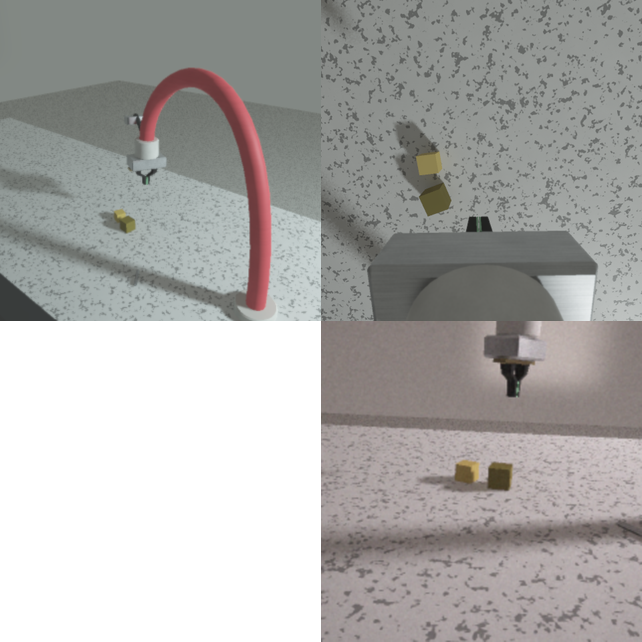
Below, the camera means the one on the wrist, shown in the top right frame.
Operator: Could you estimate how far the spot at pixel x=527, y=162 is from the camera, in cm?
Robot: around 28.8 cm
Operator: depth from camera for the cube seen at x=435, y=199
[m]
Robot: around 0.261 m
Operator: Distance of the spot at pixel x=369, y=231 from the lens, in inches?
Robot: around 12.0 in
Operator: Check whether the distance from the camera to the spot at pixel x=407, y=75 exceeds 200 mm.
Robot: yes
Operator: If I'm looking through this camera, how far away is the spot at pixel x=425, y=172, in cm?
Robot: around 25.9 cm
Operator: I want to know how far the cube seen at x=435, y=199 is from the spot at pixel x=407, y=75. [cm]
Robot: around 18.4 cm
